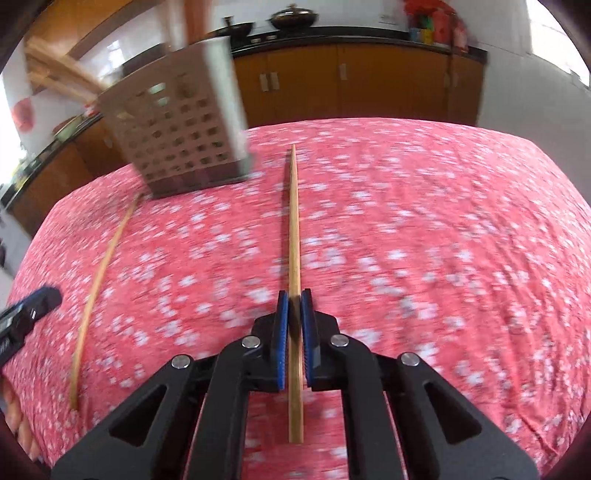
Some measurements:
From this vantage point, how far off is the holder at <177, 136>? Tell me briefly. Roughly 17 cm.
Looking at this photo, would you say the surface at <424, 104> is nearer to the camera than the surface at <294, 286>? Return a boolean. false
Using depth, how far is the holder at <177, 136> from the surface at <396, 301>? Tell me briefly. roughly 22 cm
Need depth of the surface at <323, 366> from the camera. Answer in a sentence. The surface at <323, 366> sits about 6 cm away.
What is the distance between the surface at <164, 134> and the surface at <159, 298>, measured point to point? Tell me briefly. About 14 cm.
Depth to the surface at <327, 325>, please. Answer in a sentence. The camera is 8 cm from the surface at <327, 325>.
Say the depth of the surface at <164, 134>. Tell me briefly. 17 cm.
